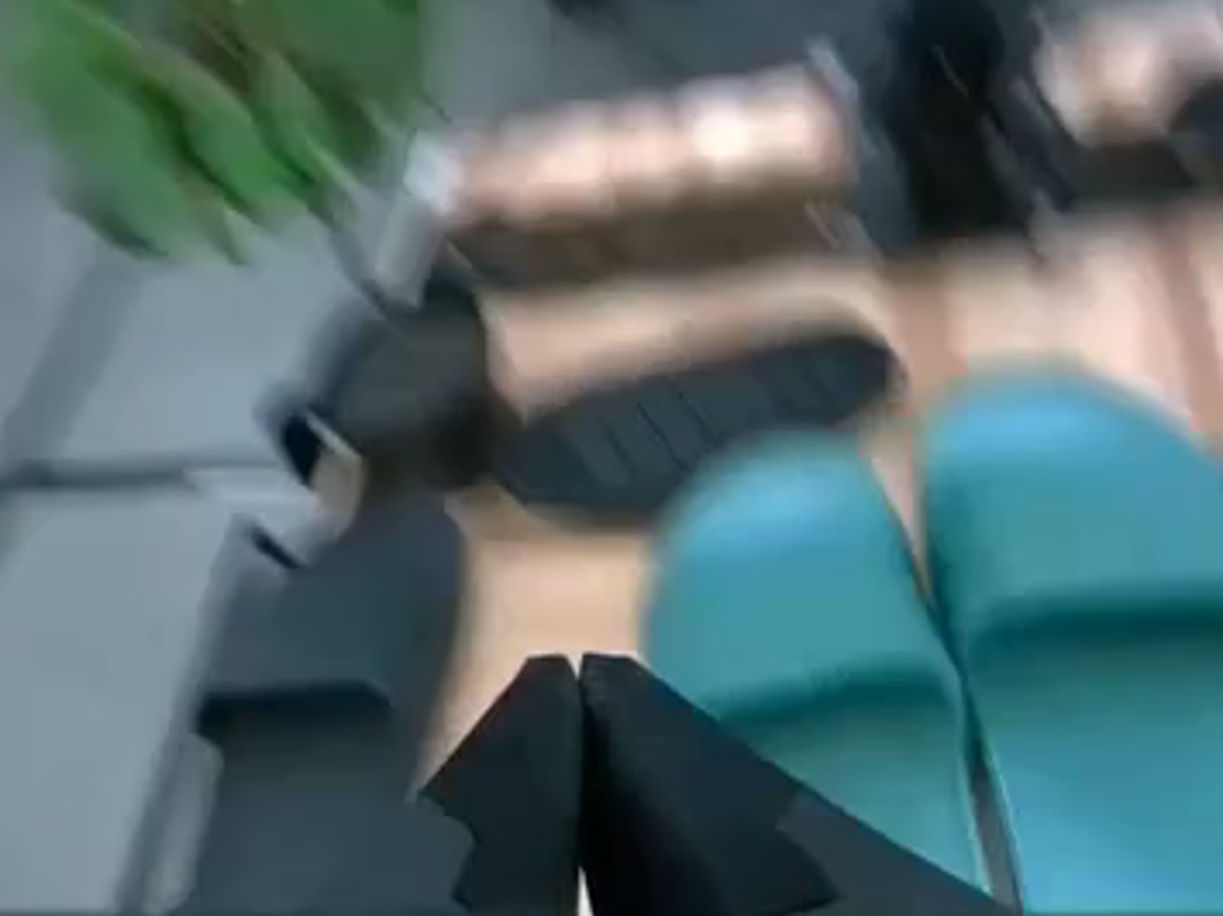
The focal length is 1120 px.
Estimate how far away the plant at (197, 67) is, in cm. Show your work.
True span ~ 15.4 cm
Opposite edges: (15, 67), (418, 67)
Apparent span = 418 - 15 = 403 px
Depth = focal length * true span / apparent span = 1120 * 15.4 / 403 = 42.8 cm
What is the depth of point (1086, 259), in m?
0.675
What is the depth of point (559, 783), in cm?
7.6
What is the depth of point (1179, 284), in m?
0.644
